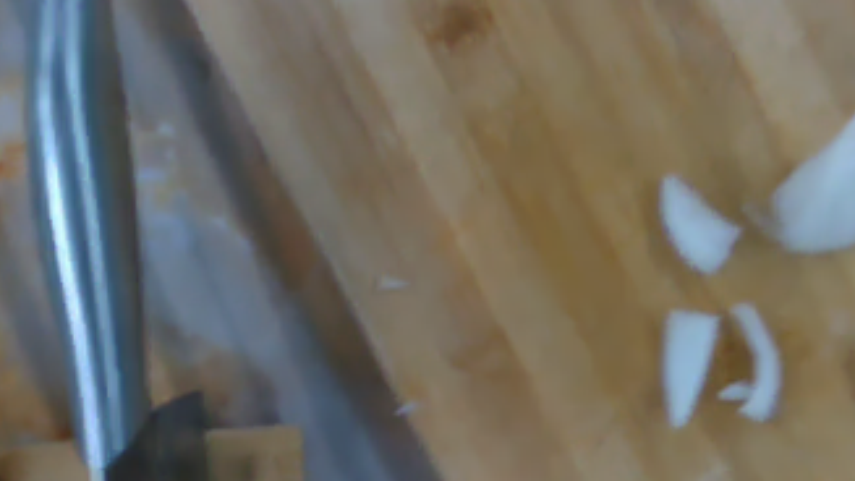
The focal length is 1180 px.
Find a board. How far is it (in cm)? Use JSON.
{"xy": [503, 50], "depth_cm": 35.8}
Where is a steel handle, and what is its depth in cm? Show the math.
Pixel: (79, 116)
Edge pixels: (41, 229), (135, 219)
Apparent size = √((135 − 41)² + (229 − 219)²) = 95 px
Real size ≈ 2.3 cm
Depth = focal length × real size ÷ apparent size = 1180 × 2.3 ÷ 95 = 28.6 cm
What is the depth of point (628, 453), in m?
0.369
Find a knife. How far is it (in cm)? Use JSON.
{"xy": [137, 443], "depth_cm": 30.0}
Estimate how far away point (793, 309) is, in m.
0.365
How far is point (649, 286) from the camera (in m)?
0.364
